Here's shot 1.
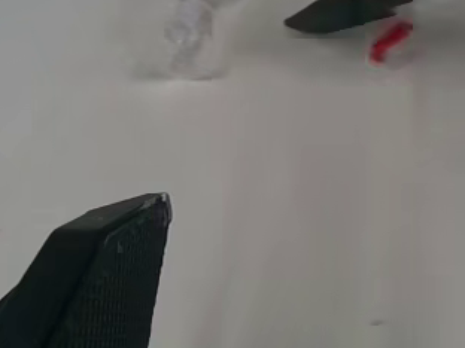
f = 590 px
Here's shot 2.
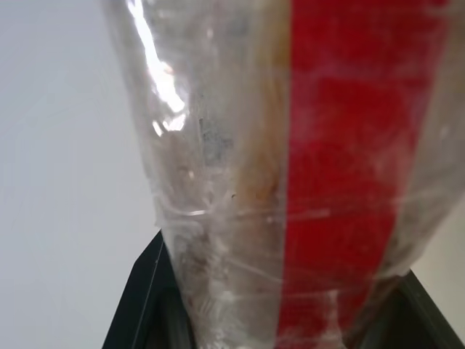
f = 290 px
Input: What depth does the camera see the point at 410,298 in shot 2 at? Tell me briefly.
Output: Somewhere near 68 mm.
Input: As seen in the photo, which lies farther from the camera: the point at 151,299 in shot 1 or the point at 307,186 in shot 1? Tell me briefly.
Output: It would be the point at 307,186 in shot 1.
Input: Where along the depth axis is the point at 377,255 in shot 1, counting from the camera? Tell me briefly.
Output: That's 275 mm.
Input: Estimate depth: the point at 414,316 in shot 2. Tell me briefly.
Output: About 65 mm from the camera.
